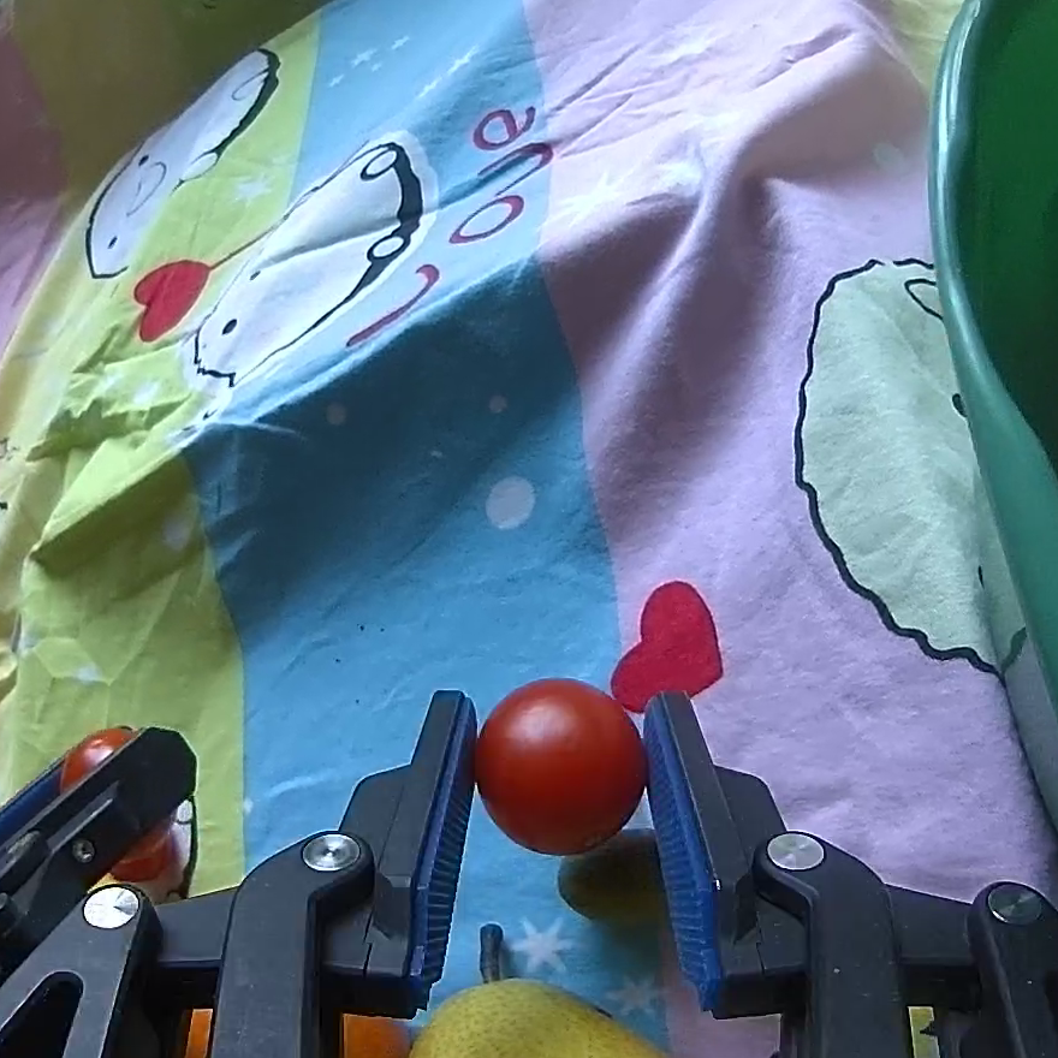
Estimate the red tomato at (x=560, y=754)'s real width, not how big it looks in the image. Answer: 2.7 centimetres
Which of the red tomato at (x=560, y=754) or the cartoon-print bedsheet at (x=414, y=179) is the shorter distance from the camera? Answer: The red tomato
